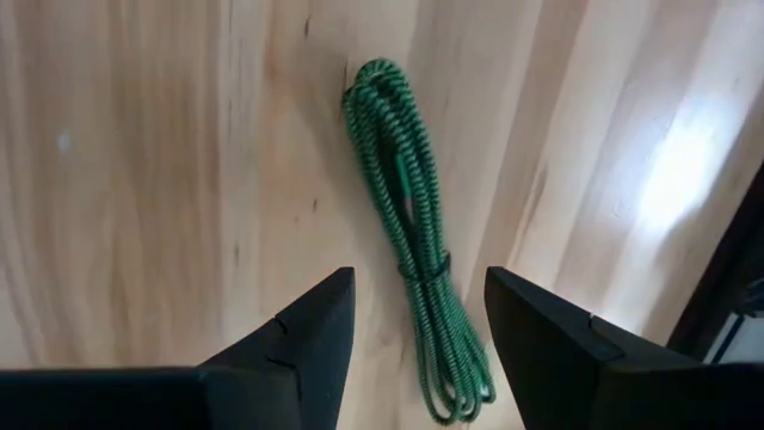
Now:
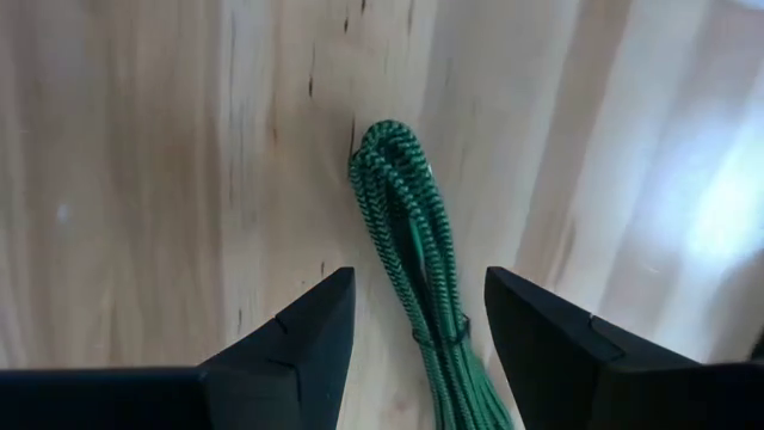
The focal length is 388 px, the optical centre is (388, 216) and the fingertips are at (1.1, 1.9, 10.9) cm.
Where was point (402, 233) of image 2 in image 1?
[392, 165]
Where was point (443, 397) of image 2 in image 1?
[425, 330]
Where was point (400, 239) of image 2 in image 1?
[389, 171]
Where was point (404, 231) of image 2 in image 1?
[391, 163]
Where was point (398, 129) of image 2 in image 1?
[389, 67]
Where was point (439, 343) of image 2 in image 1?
[422, 276]
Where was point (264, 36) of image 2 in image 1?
out of view
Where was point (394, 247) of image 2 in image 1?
[383, 181]
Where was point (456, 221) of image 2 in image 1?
[440, 156]
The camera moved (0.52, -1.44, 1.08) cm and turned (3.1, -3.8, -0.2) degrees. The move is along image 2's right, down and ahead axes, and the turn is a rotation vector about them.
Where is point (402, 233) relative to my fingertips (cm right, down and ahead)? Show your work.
Same point in image 1: (392, 165)
Lens distortion: small
Without the rotation = (392, 165) rotated by (-3.1, 3.8, 0.2) degrees = (418, 186)
Shift in y = 186 - 233 = -47 px
Pixels from centre = 186 - 216 = -30 px
Depth = (focal length * move down - pixels from centre * move ahead) / shift = (388 * (-1.44) - (-30) * 1.08) / (-47) = (-558.72 - (-32.4)) / (-47) = -526.32 / (-47) = 11.2 cm
Right of the camera = (x - centre x) * depth / focal length = (402 - 388) * 11.2 / 388 = 0.4 cm
Down from the camera = (y - centre y) * depth / focal length = (233 - 216) * 11.2 / 388 = 0.5 cm
From the fingertips = (right, down, depth) - fingertips = (0.4, 0.5, 11.2) - (1.1, 1.9, 10.9) = (-0.7, -1.4, 0.3) cm
Between the fingers? maybe
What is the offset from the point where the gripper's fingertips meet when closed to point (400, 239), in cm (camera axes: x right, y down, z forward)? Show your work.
Same point in image 1: (389, 171)
Lens distortion: small
Without the rotation = (389, 171) rotated by (-3.1, 3.8, 0.2) degrees = (415, 192)
Shift in y = 192 - 239 = -47 px
Pixels from centre = 192 - 216 = -24 px
Depth = (focal length * move down - pixels from centre * move ahead) / shift = (388 * (-1.44) - (-24) * 1.08) / (-47) = (-558.72 - (-25.92)) / (-47) = -532.8 / (-47) = 11.3 cm
Right of the camera = (x - centre x) * depth / focal length = (400 - 388) * 11.3 / 388 = 0.3 cm
Down from the camera = (y - centre y) * depth / focal length = (239 - 216) * 11.3 / 388 = 0.7 cm
From the fingertips = (right, down, depth) - fingertips = (0.3, 0.7, 11.3) - (1.1, 1.9, 10.9) = (-0.8, -1.2, 0.4) cm
Between the fingers? maybe
